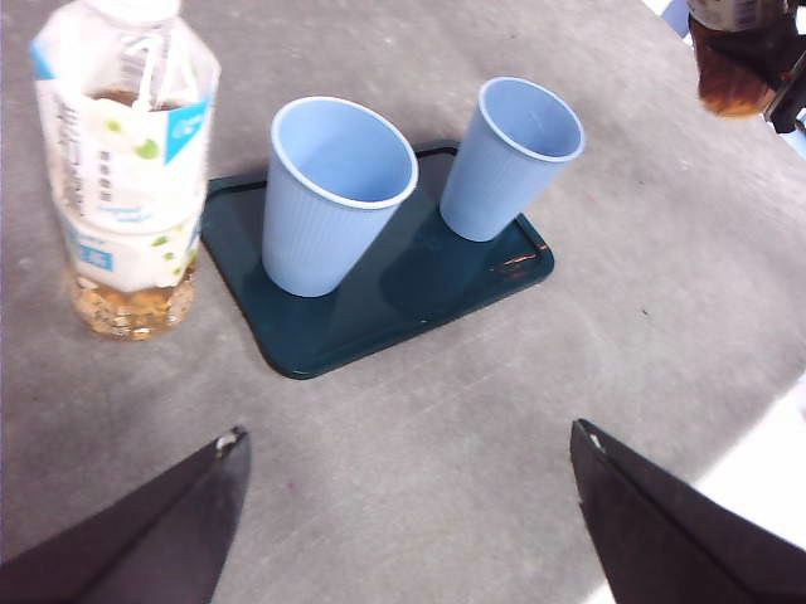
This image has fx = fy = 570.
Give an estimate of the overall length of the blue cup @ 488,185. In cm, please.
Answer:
Roughly 12.3 centimeters at its longest.
